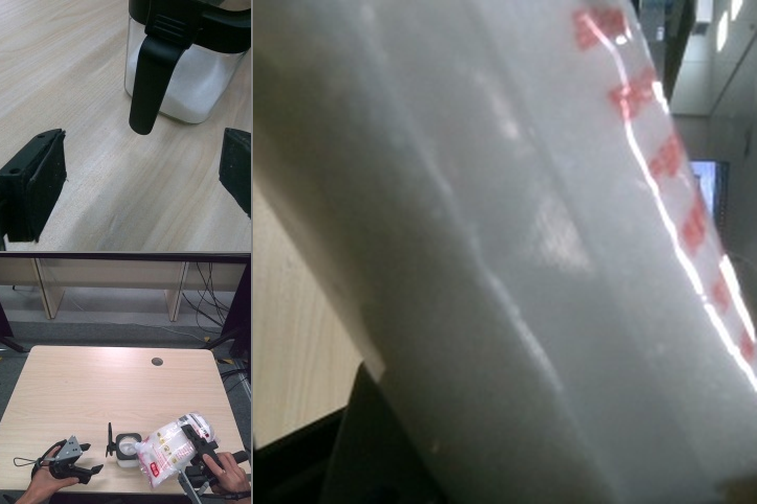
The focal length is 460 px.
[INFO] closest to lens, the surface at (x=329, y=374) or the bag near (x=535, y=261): the bag near (x=535, y=261)
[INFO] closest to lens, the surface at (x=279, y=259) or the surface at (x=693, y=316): the surface at (x=693, y=316)
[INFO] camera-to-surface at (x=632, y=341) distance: 2.3 inches
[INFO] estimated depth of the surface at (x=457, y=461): 2.4 inches
